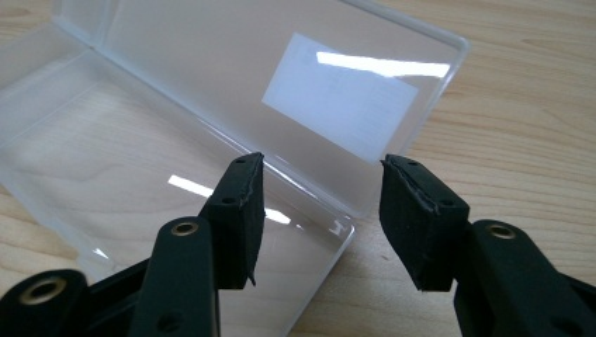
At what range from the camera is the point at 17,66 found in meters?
0.185

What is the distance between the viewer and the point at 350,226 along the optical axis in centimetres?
13.4

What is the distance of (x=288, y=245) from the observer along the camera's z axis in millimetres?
130

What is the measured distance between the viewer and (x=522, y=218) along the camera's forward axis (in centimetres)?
13.7

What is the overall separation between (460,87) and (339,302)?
140mm

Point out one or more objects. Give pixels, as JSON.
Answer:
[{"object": "open clear case", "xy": [211, 132]}]

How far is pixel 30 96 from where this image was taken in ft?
0.565

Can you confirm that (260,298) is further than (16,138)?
No

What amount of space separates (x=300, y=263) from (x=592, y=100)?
0.626 feet

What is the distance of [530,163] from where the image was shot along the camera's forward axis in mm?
152

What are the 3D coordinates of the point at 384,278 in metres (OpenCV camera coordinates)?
(0.035, 0.045, 0.123)

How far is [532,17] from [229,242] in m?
0.262

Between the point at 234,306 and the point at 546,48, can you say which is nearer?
the point at 234,306

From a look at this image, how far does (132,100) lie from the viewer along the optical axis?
171 mm

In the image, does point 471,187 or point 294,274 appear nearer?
point 294,274

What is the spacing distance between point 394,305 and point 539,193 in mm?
91

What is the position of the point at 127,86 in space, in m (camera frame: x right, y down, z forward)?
(-0.099, -0.048, 0.177)

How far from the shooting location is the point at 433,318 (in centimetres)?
11.6
